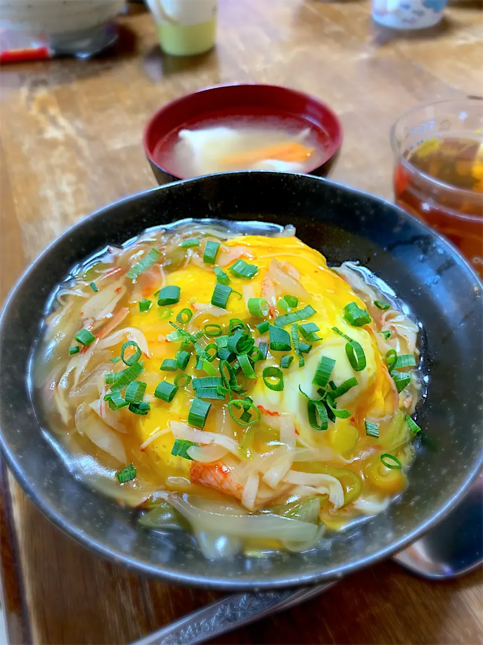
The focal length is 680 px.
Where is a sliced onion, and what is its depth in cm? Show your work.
Location: (244, 523)
Opposite edges: (170, 502), (315, 535)
Apparent span = √((315 - 170)² + (535 - 502)²) = 149 px
Actual span ≈ 5.7 cm
Depth = focal length × actual span / apparent span = 680 × 5.7 / 149 = 26.0 cm
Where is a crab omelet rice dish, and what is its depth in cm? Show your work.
Location: (230, 385)
Opposite edges: (44, 329), (410, 442)
Apparent span = √((410 - 44)² + (442 - 329)²) = 383 px
Actual span ≈ 16.0 cm
Depth = focal length × actual span / apparent span = 680 × 16.0 / 383 = 28.4 cm
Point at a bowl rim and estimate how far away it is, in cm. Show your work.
Location: (222, 86)
Opposite edges: (143, 130), (338, 118)
Apparent span = √((338 - 143)² + (130 - 118)²) = 195 px
Actual span ≈ 11.6 cm
Depth = focal length × actual span / apparent span = 680 × 11.6 / 195 = 40.5 cm
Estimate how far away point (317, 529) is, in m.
0.261
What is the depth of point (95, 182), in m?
0.444
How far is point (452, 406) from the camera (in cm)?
28.6
